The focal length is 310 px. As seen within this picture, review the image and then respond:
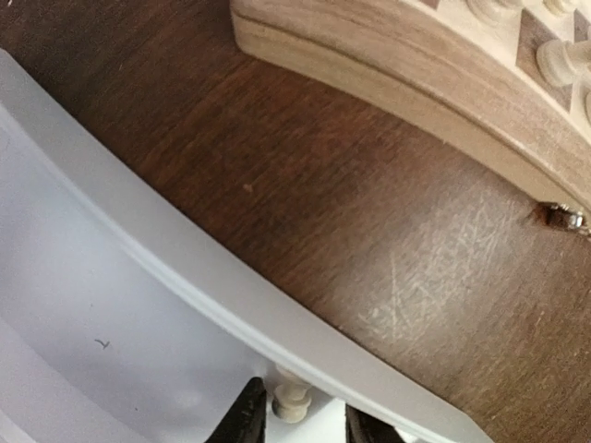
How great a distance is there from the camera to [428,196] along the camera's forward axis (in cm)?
9.9

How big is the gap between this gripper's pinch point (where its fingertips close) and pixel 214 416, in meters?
0.036

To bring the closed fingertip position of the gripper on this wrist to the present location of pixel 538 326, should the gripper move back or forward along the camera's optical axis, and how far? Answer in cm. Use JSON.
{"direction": "forward", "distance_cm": 2.1}

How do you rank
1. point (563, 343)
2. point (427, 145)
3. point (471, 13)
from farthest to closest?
point (563, 343)
point (427, 145)
point (471, 13)

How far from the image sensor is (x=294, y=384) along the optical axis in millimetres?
93

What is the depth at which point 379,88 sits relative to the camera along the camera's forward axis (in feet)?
0.261

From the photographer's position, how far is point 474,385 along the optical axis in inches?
4.40

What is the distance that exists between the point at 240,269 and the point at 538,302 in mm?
130

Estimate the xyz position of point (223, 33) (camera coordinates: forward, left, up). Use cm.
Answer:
(8.4, 2.6, 6.3)

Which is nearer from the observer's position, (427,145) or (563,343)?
(427,145)

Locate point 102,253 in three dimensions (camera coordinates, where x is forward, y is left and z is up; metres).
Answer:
(0.084, 0.064, -0.007)

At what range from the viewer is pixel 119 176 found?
73mm

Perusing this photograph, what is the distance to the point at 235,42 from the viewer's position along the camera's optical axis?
3.35 inches

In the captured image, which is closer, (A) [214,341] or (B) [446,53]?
(B) [446,53]

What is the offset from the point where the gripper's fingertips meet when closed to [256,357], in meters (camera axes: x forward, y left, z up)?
(0.000, 0.016, 0.012)

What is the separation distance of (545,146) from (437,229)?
4.8 cm

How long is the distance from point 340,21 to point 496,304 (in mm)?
116

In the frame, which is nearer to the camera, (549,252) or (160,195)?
(160,195)

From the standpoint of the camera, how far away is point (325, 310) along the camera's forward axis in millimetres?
98

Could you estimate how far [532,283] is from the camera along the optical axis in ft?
0.361

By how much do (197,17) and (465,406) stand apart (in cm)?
18.8

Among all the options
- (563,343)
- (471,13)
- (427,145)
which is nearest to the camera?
(471,13)

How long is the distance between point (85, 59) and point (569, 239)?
0.215 meters

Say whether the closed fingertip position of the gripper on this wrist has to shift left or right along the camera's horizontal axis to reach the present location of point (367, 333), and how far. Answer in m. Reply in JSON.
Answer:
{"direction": "right", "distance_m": 0.020}

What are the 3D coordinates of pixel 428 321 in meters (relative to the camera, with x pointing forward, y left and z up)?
(0.104, -0.045, -0.033)

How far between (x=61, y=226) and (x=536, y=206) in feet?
0.589

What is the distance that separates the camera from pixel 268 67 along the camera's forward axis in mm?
87
